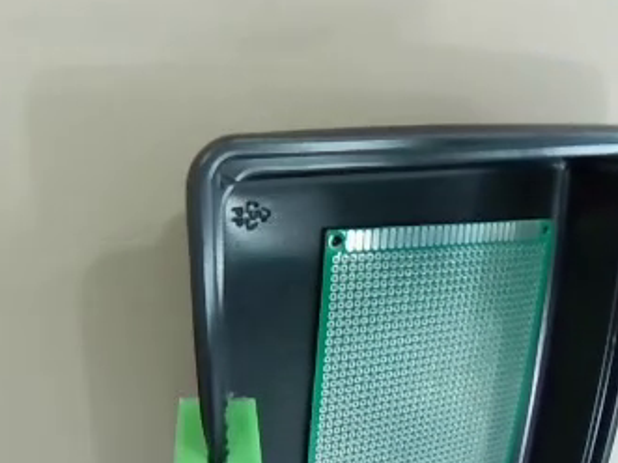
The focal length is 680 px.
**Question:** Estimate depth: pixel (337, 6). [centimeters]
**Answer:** 16.4 centimetres.

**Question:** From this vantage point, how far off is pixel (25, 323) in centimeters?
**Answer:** 15.1 centimetres.

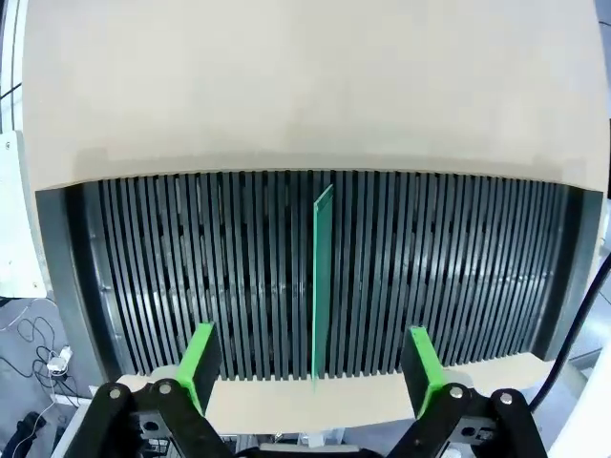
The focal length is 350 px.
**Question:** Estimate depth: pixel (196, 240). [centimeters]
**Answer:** 24.2 centimetres.

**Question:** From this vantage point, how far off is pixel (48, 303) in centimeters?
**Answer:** 121.6 centimetres.

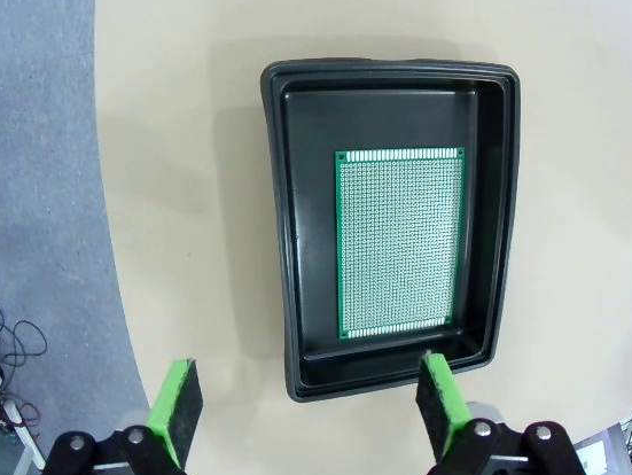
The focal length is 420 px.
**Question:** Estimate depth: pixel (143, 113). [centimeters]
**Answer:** 19.8 centimetres.

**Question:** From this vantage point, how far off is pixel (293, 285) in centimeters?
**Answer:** 21.2 centimetres.

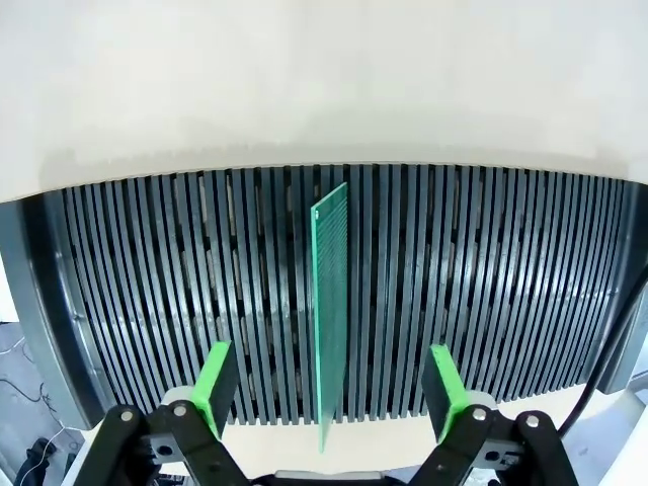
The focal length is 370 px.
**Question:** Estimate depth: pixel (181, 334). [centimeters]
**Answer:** 21.7 centimetres.

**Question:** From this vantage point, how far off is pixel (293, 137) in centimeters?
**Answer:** 20.7 centimetres.

